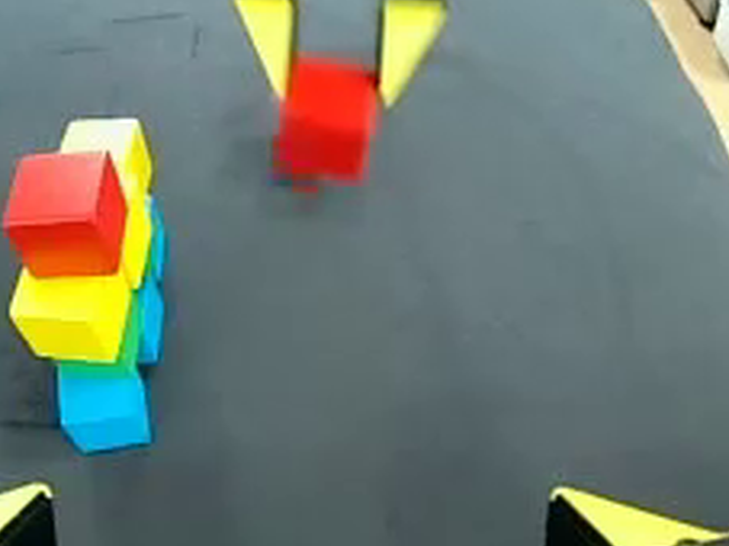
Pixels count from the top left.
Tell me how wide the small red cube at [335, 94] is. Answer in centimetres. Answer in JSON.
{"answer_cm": 3.0}
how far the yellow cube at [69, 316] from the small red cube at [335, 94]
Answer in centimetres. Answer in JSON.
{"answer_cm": 11.3}
